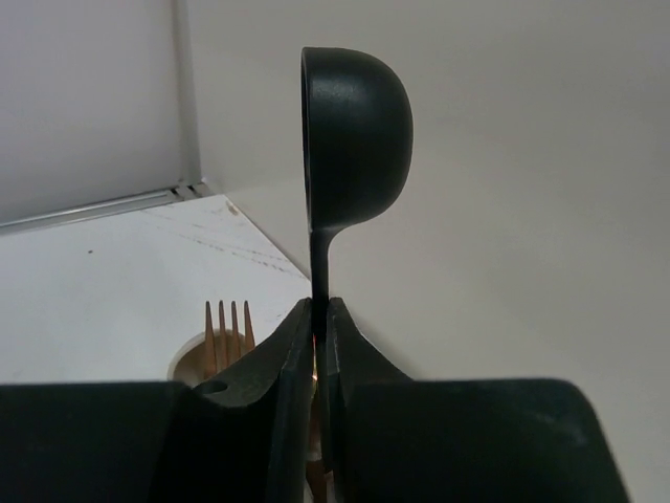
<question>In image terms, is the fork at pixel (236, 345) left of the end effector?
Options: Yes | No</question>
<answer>Yes</answer>
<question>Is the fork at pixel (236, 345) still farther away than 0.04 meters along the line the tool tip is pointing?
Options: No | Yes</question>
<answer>No</answer>
